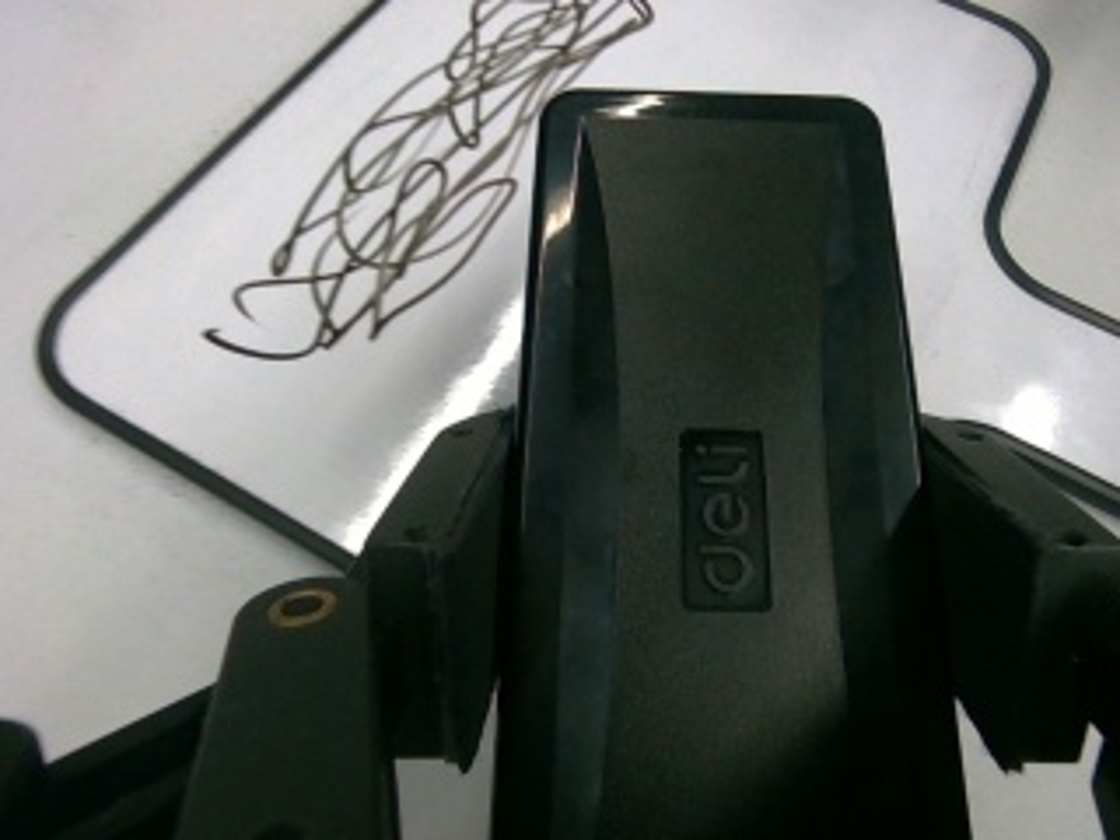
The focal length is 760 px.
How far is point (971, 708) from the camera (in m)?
0.07
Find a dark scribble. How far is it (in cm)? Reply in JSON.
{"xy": [407, 173], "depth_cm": 17.2}
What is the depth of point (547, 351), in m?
0.08
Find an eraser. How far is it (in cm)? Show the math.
Pixel: (712, 435)
Edge pixels: (523, 463), (918, 463)
Size in the image = 918 - 523 = 395 px
Real size ~ 4.2 cm
Depth = focal length * real size / size in the image = 760 * 4.2 / 395 = 8.1 cm
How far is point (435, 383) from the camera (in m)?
0.15
